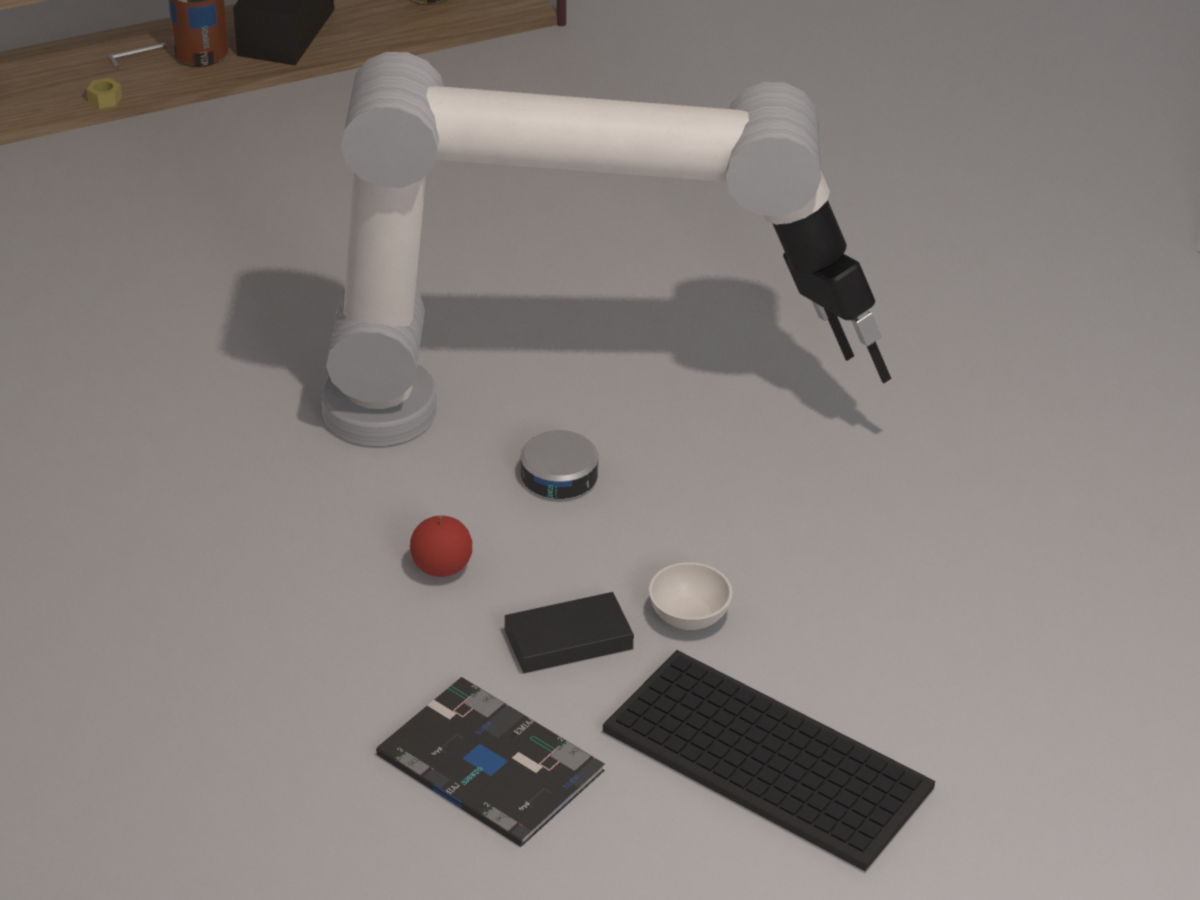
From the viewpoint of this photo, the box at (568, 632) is 259 centimetres away.
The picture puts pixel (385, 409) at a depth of 284 centimetres.
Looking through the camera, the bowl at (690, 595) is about 266 centimetres away.
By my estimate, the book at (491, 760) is 247 centimetres from the camera.
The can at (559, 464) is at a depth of 277 centimetres.
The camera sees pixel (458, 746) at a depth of 249 centimetres.
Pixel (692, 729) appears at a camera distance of 250 centimetres.
